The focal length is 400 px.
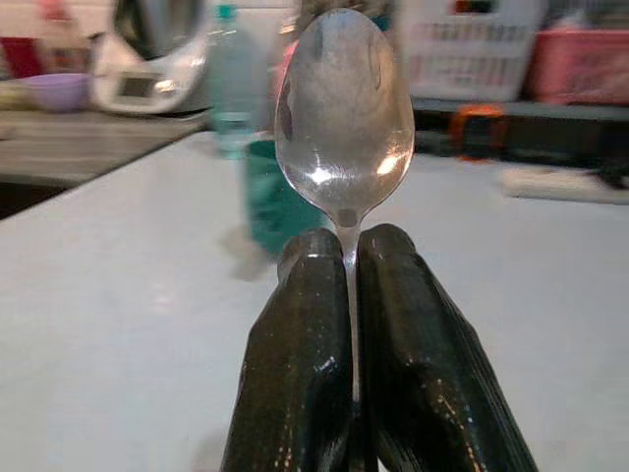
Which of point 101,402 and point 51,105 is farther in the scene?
point 51,105

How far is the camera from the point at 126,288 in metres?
0.312

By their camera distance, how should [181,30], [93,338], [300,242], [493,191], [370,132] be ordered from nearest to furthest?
[300,242]
[370,132]
[93,338]
[493,191]
[181,30]

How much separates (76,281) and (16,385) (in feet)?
0.350

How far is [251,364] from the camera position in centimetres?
6.0

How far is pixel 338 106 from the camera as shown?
4.65 inches

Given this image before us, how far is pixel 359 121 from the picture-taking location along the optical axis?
11.7 centimetres

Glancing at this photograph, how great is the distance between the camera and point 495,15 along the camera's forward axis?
0.662 metres

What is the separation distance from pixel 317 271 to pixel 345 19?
3.34 inches

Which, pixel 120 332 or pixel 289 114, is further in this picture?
pixel 120 332

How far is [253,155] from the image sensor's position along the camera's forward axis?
1.047 feet

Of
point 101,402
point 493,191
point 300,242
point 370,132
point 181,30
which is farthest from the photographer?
point 181,30

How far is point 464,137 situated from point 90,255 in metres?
0.573

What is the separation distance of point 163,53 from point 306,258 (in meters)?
0.999

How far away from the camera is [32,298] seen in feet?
0.972

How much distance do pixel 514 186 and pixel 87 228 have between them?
522 mm

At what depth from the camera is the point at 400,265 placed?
0.074m

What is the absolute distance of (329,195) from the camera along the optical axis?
0.117m

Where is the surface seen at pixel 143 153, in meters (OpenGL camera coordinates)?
(-0.286, 0.128, -0.676)

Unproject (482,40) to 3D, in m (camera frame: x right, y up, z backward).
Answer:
(0.292, 0.325, -0.685)

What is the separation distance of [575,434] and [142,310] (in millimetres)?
277

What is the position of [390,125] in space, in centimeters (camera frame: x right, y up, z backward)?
(2.3, 3.1, -11.7)

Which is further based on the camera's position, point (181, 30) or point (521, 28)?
point (181, 30)
